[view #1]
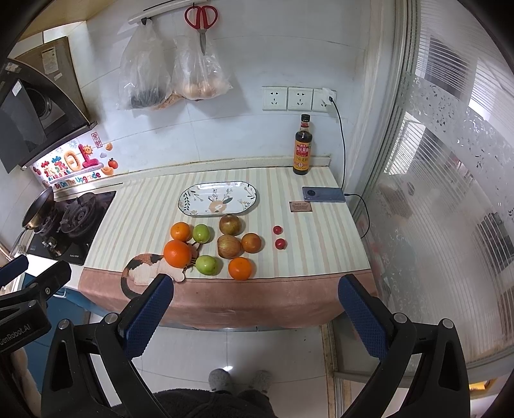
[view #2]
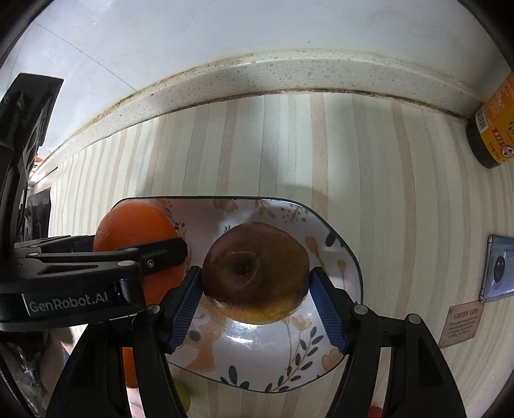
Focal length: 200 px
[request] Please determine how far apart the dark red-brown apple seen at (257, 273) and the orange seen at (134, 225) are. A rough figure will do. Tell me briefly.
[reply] About 9 cm apart.
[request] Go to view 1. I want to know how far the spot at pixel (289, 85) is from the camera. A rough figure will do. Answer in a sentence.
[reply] It's 54 cm away.
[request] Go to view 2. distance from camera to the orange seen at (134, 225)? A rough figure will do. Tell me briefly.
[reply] Approximately 12 cm.
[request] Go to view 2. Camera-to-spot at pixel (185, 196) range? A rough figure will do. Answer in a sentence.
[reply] It's 15 cm away.
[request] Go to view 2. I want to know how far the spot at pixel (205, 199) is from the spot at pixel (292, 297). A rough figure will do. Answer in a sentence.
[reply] My estimate is 9 cm.
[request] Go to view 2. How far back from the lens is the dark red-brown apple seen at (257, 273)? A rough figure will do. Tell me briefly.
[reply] 9 cm, roughly.
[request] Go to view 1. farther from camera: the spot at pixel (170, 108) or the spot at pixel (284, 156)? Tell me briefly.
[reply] Looks like the spot at pixel (284, 156).
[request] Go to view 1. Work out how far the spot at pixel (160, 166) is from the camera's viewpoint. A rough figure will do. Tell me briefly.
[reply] Approximately 78 cm.
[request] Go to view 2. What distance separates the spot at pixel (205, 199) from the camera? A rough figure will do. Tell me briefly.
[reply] Maybe 14 cm.
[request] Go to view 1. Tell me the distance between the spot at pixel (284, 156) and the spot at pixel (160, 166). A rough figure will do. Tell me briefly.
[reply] About 53 cm, straight-line.
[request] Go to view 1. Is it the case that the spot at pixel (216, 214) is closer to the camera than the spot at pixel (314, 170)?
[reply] yep
